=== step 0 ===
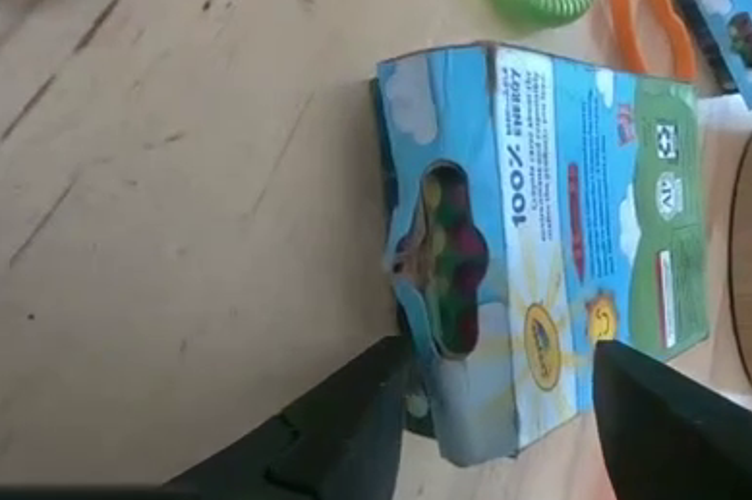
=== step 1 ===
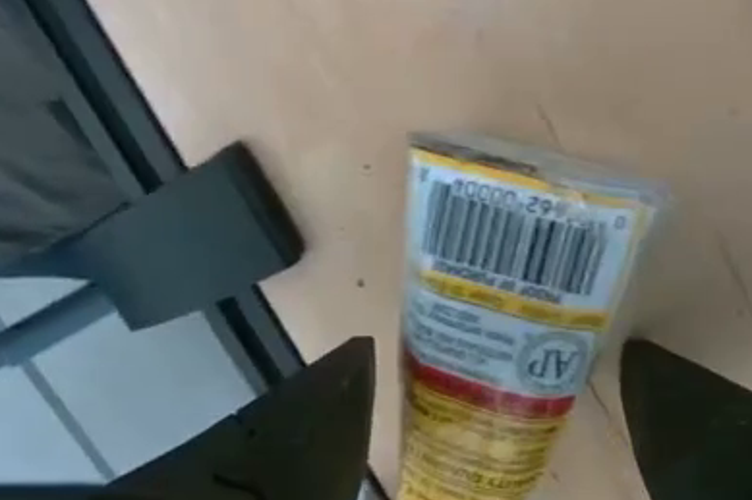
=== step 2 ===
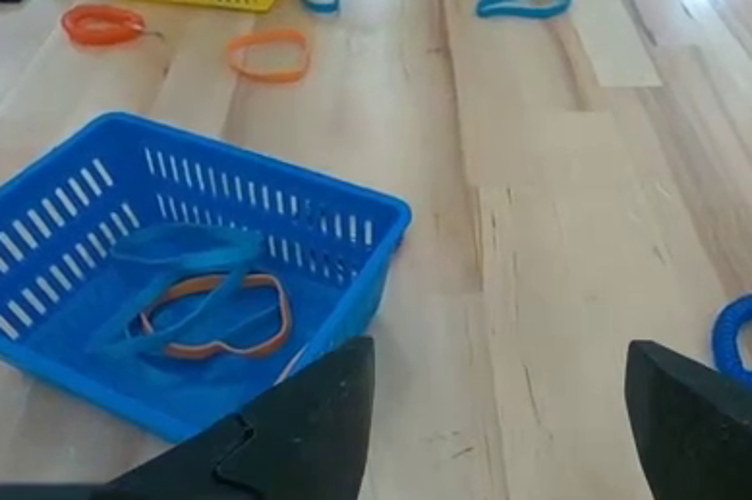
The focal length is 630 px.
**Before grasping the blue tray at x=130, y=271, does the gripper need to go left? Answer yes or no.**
yes

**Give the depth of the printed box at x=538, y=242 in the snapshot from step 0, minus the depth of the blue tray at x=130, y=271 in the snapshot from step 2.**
-16.9 centimetres

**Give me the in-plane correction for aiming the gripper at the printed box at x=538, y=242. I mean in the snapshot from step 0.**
right: 0.5 centimetres / up: 1.8 centimetres

